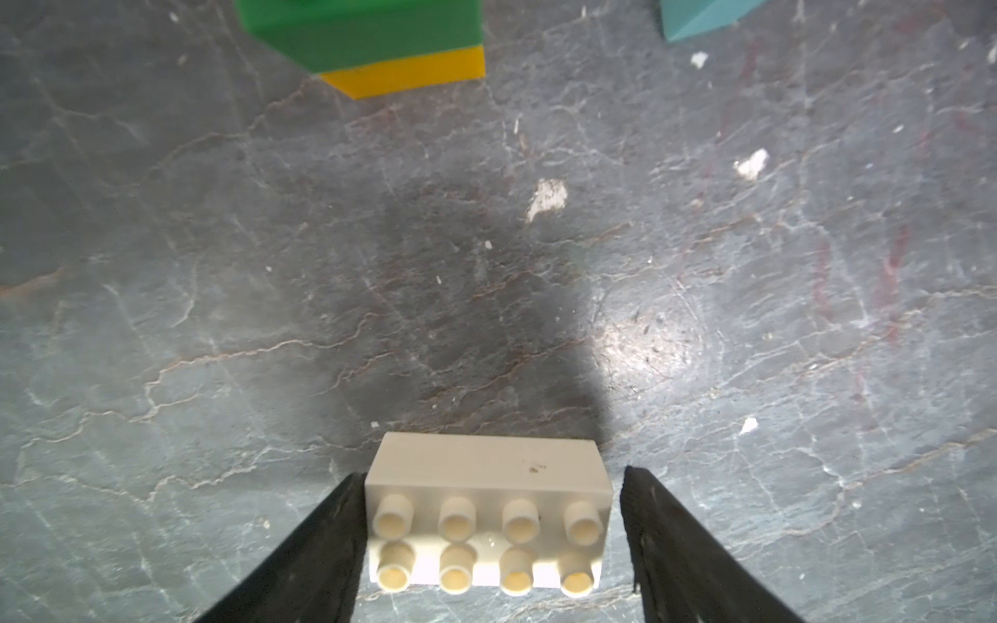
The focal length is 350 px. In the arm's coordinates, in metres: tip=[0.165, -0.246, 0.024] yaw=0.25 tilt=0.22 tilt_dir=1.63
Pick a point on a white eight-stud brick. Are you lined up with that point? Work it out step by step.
White eight-stud brick: pixel (489, 517)
Spot straight below the gripper: (498, 495)
Offset right in the image ~ -0.003 m
Offset up in the image ~ 0.002 m
Image right, in the arm's axes = (cos(yaw), sin(yaw)) = (cos(0.25), sin(0.25)) = (0.969, 0.247)
Image up, in the arm's axes = (-sin(yaw), cos(yaw)) = (-0.247, 0.969)
Move = offset right * image right + offset up * image up = -0.003 * (0.969, 0.247) + 0.002 * (-0.247, 0.969) = (-0.003, 0.001) m
Goal = tip + move = (0.165, -0.246) + (-0.003, 0.001) = (0.162, -0.245) m
Distance to move = sqrt((-0.003)**2 + 0.001**2) = 0.003 m
Lined up (within 0.02 m)? 0.003 < 0.02, so yes
